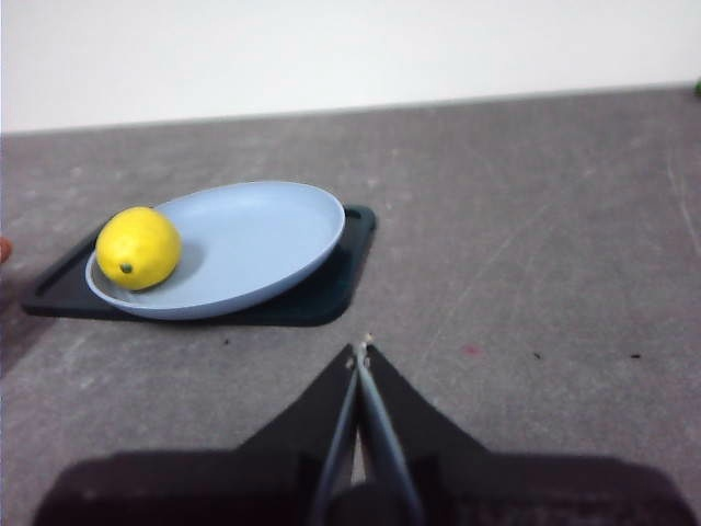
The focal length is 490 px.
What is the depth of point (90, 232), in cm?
50.0
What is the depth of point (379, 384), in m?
0.104
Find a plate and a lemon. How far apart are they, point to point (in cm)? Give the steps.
Plate: pixel (257, 235), depth: about 42.6 cm
Lemon: pixel (138, 248), depth: about 34.8 cm
Offset in the image plane: about 6.9 cm
Depth offset = 42.6 - 34.8 = 7.8 cm
Total distance = sqrt(offset in the image plane^2 + depth offset^2) = sqrt(6.9^2 + 7.8^2) = 10.4 cm
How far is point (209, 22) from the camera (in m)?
0.725
